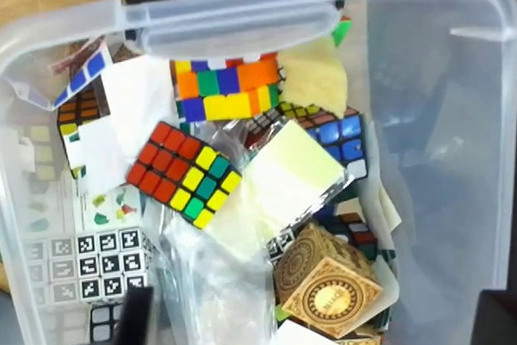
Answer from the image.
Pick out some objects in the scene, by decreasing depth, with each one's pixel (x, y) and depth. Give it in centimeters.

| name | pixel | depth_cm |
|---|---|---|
| colorful puzzle cube | [350, 228] | 52.2 |
| colorful puzzle cube | [342, 138] | 47.5 |
| pale yellow sticky note | [290, 176] | 47.1 |
| colorful puzzle cube | [95, 268] | 46.5 |
| white paper | [107, 168] | 44.4 |
| pale yellow sticky note | [315, 73] | 43.3 |
| white paper | [139, 91] | 43.2 |
| colorful puzzle cube | [175, 168] | 42.9 |
| colorful puzzle cube | [82, 108] | 42.9 |

